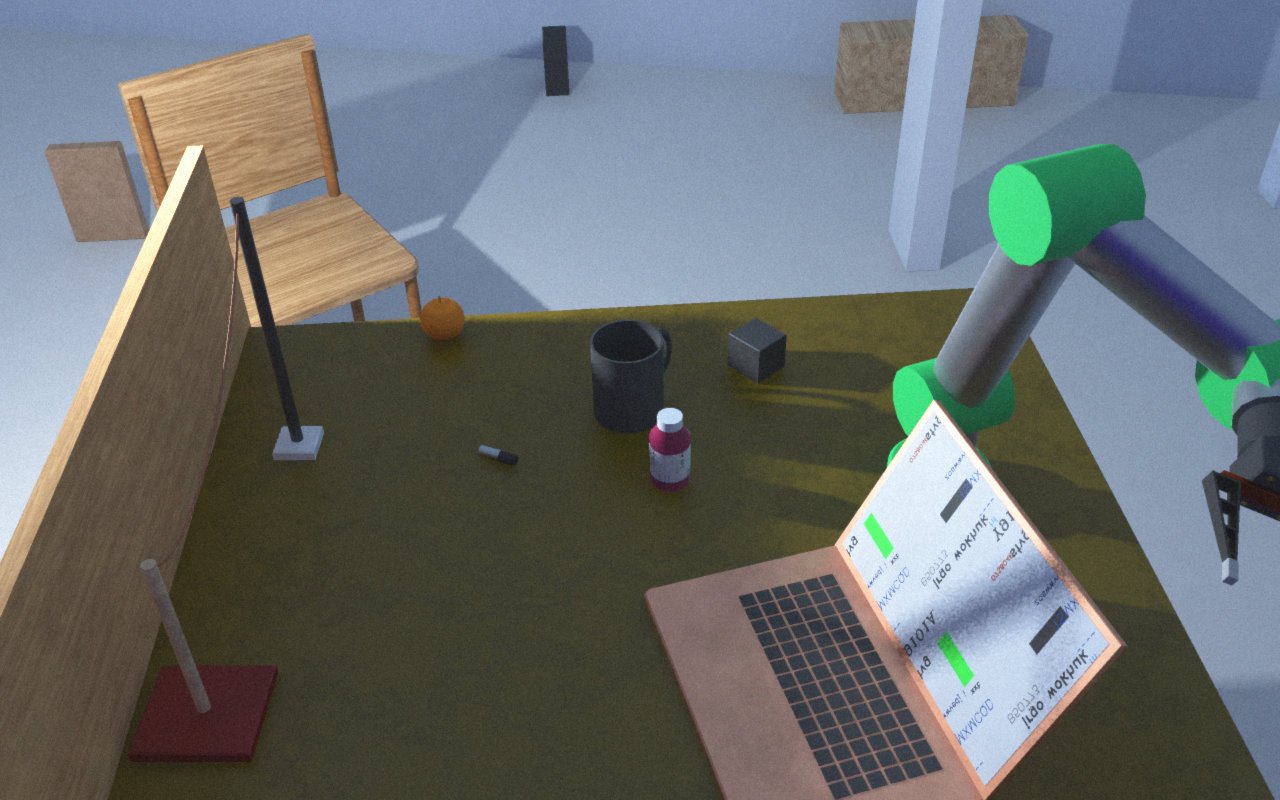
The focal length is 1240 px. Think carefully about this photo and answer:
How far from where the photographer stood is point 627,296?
340.6 cm

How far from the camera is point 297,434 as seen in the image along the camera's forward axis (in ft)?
5.101

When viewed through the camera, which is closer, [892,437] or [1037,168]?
[1037,168]

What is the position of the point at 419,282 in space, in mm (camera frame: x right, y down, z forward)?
(-619, -330, 3477)

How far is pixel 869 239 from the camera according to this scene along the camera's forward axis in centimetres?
361.0

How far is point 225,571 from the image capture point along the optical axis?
141.3cm

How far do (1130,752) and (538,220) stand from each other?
9.124ft

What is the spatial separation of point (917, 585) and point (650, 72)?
352.4cm

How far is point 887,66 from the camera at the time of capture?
13.550 ft

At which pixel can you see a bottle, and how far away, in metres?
(670, 451), 1.461 metres

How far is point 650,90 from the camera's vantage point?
4399 millimetres

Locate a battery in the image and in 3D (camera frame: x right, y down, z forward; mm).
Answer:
(498, 455), at (-176, 69, 1540)

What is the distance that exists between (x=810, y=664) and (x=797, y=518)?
0.227m

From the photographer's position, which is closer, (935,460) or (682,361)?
(935,460)

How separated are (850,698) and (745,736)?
11.7cm

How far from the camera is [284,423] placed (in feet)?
5.298

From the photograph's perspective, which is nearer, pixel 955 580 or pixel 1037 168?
pixel 1037 168

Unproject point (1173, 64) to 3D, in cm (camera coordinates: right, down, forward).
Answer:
(182.4, -114.7, 423.7)

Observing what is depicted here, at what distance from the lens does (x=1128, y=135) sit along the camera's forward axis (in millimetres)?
4077
